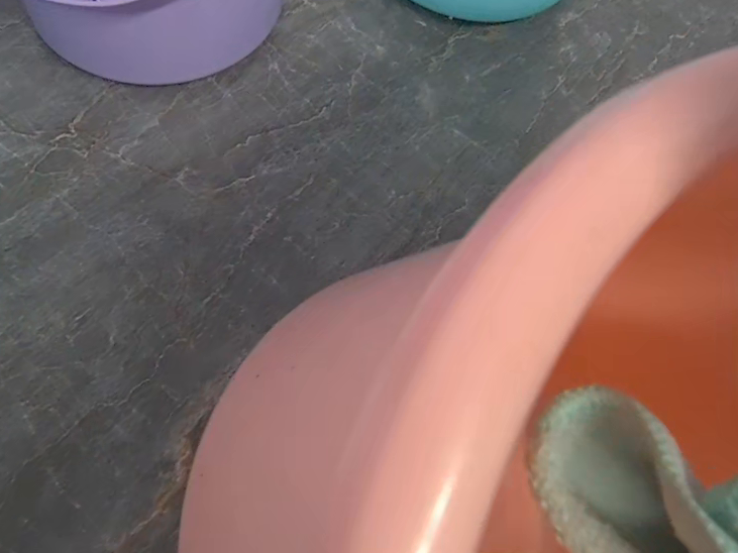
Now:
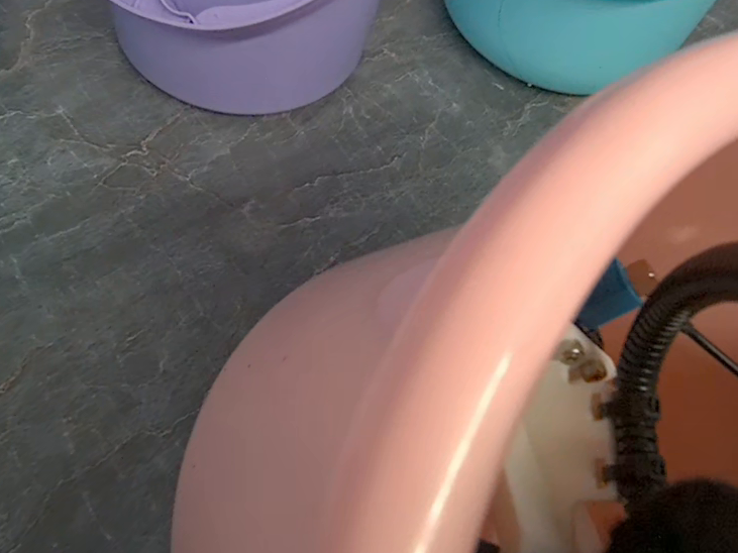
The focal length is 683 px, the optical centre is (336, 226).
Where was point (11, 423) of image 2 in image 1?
out of view
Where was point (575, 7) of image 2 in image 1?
out of view
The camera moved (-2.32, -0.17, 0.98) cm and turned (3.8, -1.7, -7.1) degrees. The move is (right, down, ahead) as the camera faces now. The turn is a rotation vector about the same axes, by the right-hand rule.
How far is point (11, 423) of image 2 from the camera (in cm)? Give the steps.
In image 1: out of view, so can't triangulate
Depth by eye ~ 29.1 cm
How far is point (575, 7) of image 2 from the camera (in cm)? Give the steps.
In image 1: out of view, so can't triangulate
Depth by eye ~ 37.7 cm
